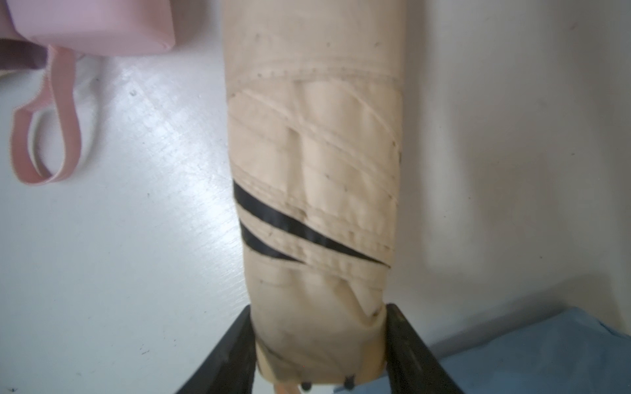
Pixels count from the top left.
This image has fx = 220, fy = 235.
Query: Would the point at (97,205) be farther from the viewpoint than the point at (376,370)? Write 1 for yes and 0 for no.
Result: 1
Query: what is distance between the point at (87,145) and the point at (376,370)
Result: It's about 157 mm.
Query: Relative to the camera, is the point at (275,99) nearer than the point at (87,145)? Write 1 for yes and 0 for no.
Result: 1
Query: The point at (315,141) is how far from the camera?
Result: Maybe 62 mm.
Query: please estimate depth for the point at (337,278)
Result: About 68 mm.
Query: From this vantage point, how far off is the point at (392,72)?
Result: 66 mm.
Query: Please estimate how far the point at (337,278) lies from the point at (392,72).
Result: Roughly 60 mm in a straight line.
